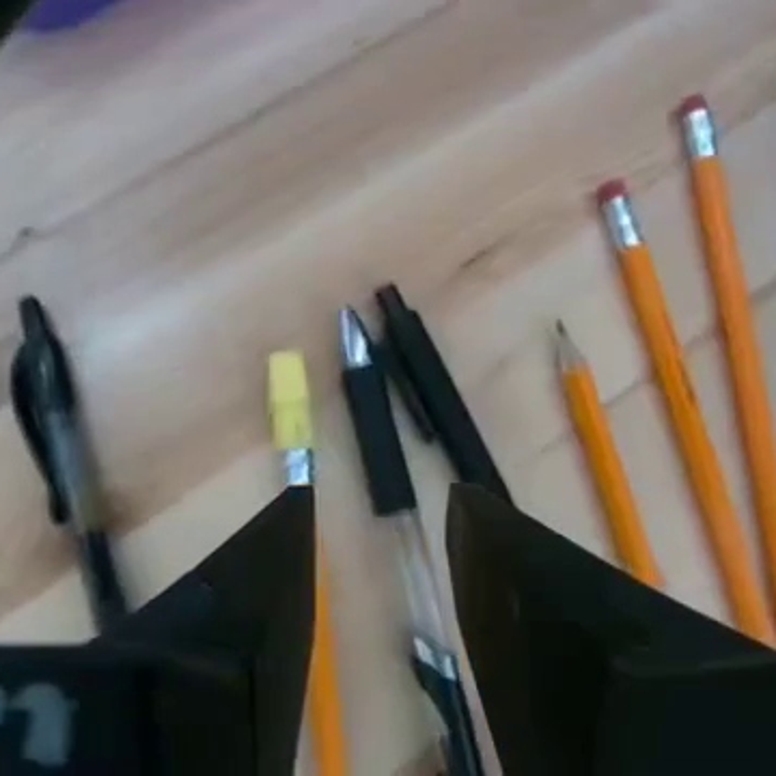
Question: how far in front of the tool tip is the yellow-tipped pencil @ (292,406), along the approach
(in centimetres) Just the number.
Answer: 6.7

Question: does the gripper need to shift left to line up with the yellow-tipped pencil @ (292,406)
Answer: Yes.

